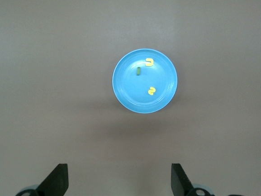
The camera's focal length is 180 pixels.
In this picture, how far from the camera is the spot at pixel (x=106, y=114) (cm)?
About 58.8 cm.
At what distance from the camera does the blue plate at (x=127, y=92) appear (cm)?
Close to 56.3 cm.
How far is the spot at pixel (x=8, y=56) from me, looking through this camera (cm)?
Around 56.4 cm.
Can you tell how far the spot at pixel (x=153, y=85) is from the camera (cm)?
Around 55.6 cm.
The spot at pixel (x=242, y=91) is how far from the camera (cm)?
55.1 cm or so.
